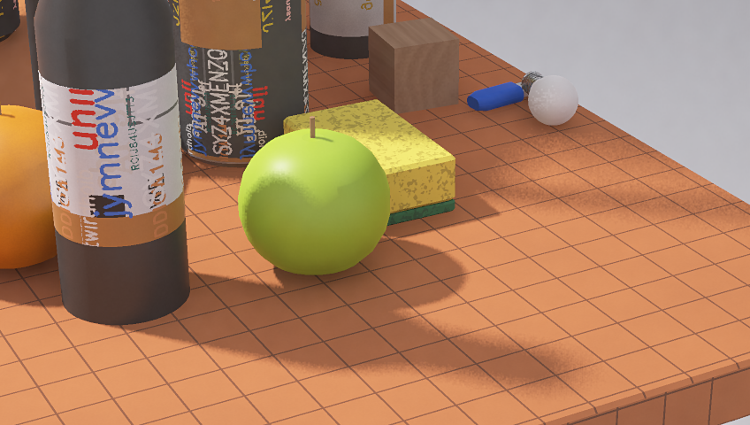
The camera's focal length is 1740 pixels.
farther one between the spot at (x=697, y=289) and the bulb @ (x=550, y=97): The bulb @ (x=550, y=97).
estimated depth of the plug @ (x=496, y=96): 101 centimetres.
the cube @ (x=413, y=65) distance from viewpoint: 101 centimetres.
